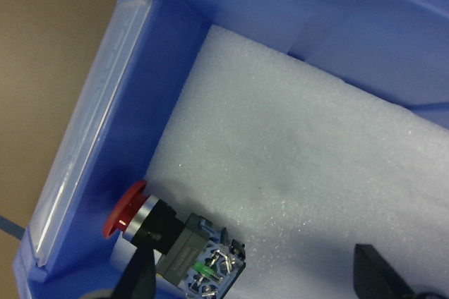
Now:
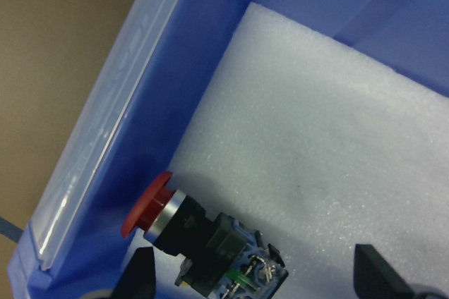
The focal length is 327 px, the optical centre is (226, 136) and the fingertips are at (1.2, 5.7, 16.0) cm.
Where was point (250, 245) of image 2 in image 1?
[212, 242]
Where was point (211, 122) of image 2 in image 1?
[181, 134]
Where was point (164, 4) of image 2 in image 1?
[128, 36]
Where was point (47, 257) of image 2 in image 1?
[42, 256]
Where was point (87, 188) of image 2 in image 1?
[72, 197]
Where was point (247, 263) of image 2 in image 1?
[210, 257]
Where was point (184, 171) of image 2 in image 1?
[159, 177]
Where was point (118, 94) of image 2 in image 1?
[94, 113]
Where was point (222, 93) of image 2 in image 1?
[189, 108]
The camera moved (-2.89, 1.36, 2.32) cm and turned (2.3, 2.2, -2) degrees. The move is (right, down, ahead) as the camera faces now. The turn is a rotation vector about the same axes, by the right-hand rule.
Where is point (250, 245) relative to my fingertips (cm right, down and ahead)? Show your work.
Same point in image 1: (212, 242)
Lens distortion: small
With the camera's turn undone = (212, 242) rotated by (-2.3, -2.2, 2) degrees = (195, 256)
Shift in x = 195 − 250 = -55 px
Pixels from centre = 195 − 226 = -31 px
Depth = (focal length × move right − pixels from centre × move ahead) / shift = (327 × (-2.89) − (-31) × 2.32) / (-55) = (-945.03 − (-71.92)) / (-55) = -873.11 / (-55) = 15.9 cm
Right of the camera = (x − centre x) × depth / focal length = (250 − 226) × 15.9 / 327 = 1.2 cm
Down from the camera = (y − centre y) × depth / focal length = (245 − 136) × 15.9 / 327 = 5.3 cm
Offset = (right, down, depth) − fingertips = (1.2, 5.3, 15.9) − (1.2, 5.7, 16.0) = (0.0, -0.4, -0.1) cm
Would the fingertips close on that exact spot? yes
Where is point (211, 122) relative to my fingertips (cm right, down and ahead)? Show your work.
Same point in image 1: (181, 134)
Lens distortion: small
With the camera's turn undone = (181, 134) rotated by (-2.3, -2.2, 2) degrees = (168, 145)
Shift in x = 168 − 211 = -43 px
Pixels from centre = 168 − 226 = -58 px
Depth = (focal length × move right − pixels from centre × move ahead) / shift = (327 × (-2.89) − (-58) × 2.32) / (-43) = (-945.03 − (-134.56)) / (-43) = -810.47 / (-43) = 18.8 cm
Right of the camera = (x − centre x) × depth / focal length = (211 − 226) × 18.8 / 327 = -0.9 cm
Down from the camera = (y − centre y) × depth / focal length = (122 − 136) × 18.8 / 327 = -0.8 cm
Offset = (right, down, depth) − fingertips = (-0.9, -0.8, 18.8) − (1.2, 5.7, 16.0) = (-2.1, -6.5, 2.8) cm
Would the fingertips close on that exact spot? no
